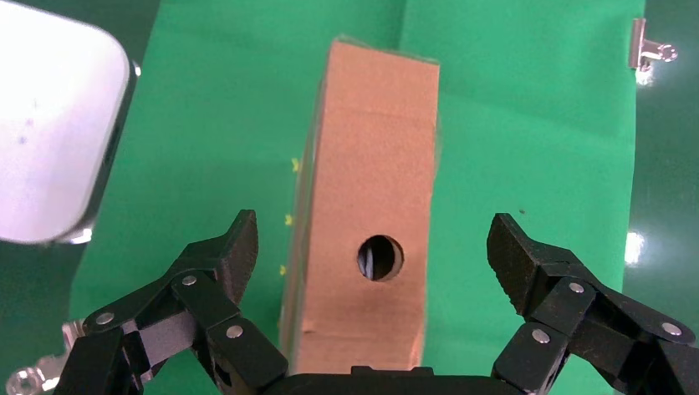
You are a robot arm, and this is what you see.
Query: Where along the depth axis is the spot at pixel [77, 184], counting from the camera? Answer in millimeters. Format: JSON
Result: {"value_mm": 386}
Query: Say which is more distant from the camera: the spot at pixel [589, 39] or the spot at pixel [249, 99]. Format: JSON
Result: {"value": "spot at pixel [589, 39]"}
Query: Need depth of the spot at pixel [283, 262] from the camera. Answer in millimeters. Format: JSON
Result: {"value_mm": 398}
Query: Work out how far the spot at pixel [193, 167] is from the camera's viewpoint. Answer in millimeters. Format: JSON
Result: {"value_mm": 406}
